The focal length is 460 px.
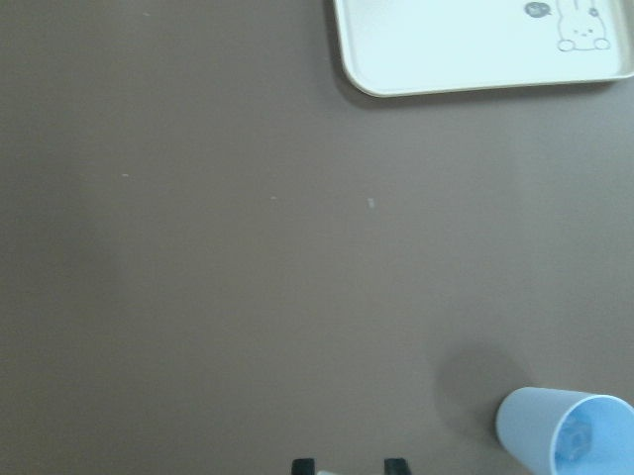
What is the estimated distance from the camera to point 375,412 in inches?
14.13

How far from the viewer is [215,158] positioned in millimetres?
358

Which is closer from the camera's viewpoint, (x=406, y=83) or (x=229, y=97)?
(x=229, y=97)

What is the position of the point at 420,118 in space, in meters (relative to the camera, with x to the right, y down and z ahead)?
(0.089, -0.106, 0.400)

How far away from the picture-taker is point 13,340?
313mm

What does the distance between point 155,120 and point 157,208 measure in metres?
0.069

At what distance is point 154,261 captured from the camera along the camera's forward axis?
1.112 ft

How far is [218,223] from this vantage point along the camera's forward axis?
0.352 metres

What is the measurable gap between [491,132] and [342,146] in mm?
141

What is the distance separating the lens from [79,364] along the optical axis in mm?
320

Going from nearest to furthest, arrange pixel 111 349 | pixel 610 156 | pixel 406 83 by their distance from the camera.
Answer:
pixel 111 349
pixel 406 83
pixel 610 156

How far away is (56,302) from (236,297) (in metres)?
0.124

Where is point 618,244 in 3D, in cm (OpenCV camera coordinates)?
(27.9, 0.4, 42.6)

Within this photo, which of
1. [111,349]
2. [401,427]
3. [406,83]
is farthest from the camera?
[406,83]

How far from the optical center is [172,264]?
341 millimetres

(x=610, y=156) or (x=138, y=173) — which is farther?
(x=610, y=156)

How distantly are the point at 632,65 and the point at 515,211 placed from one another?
201 millimetres

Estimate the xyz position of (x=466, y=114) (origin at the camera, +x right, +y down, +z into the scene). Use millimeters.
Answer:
(132, -112, 410)

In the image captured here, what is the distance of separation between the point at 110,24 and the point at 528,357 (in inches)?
17.08

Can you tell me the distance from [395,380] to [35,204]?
0.299 metres

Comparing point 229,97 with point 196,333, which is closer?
point 196,333

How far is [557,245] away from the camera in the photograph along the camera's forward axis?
412 mm

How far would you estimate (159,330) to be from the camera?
33.4 cm
